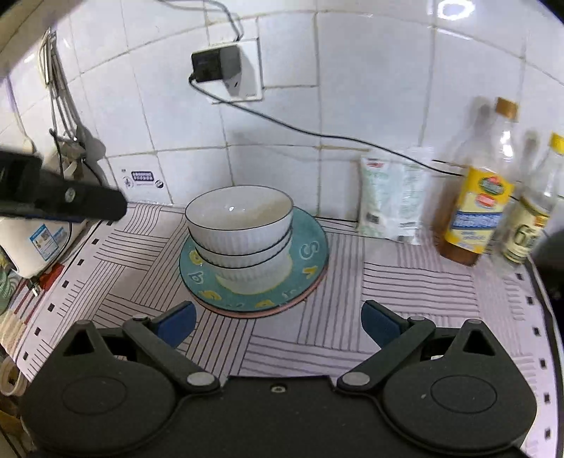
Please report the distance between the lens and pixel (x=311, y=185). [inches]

16.4 in

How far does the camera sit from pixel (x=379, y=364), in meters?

0.061 m

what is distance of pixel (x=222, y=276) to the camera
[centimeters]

28.7 cm

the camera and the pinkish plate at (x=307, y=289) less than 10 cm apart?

no

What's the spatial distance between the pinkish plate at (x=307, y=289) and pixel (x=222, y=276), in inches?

3.9 in

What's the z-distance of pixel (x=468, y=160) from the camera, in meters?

0.302 m

